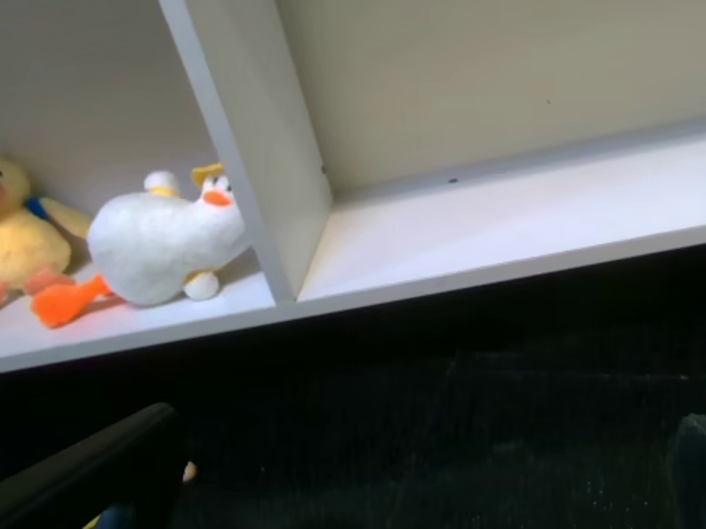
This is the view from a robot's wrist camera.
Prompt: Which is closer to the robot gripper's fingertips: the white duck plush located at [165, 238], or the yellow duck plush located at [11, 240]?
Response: The white duck plush

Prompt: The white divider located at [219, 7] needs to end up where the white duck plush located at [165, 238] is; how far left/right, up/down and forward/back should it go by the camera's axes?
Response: Left: 5.4 cm; down: 12.9 cm; forward: 4.5 cm

